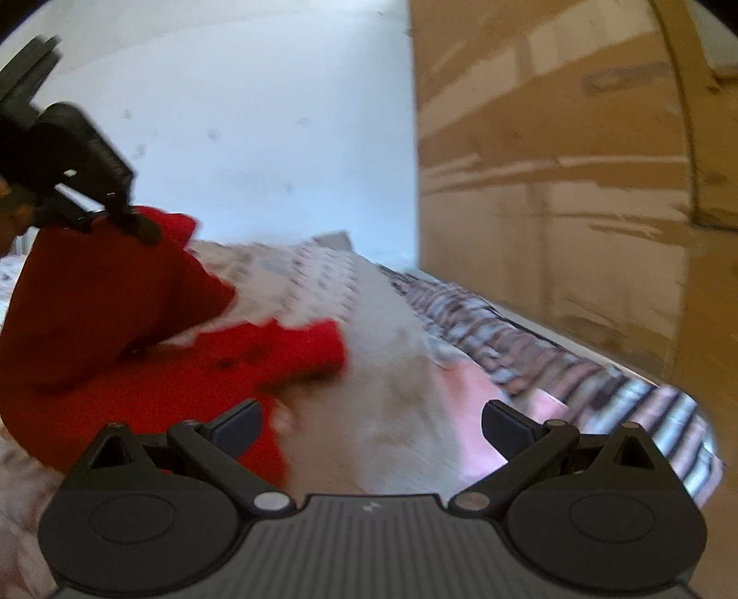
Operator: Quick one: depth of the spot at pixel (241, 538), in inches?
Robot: 1.8 in
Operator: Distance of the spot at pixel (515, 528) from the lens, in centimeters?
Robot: 4.8 cm
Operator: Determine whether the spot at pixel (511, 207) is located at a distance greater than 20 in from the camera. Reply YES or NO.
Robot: YES
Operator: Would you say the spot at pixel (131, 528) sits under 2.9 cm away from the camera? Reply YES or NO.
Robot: NO
